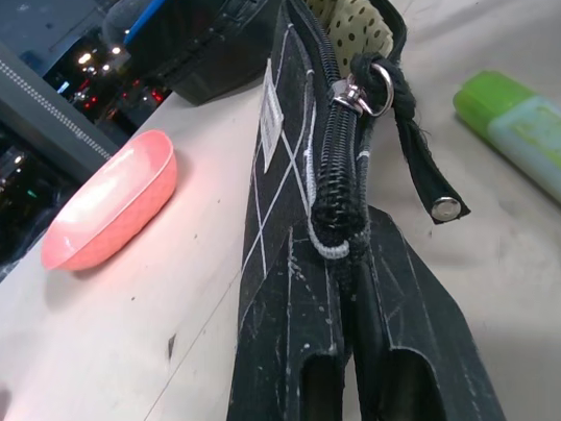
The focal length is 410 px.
From where the picture was taken, the point at x=154, y=163 is about 41.8 cm away.
The vector from the point at x=498, y=71 to the point at x=164, y=283 has a length of 22.9 cm.
The distance from the camera to the point at x=176, y=405 is 19.0 cm.
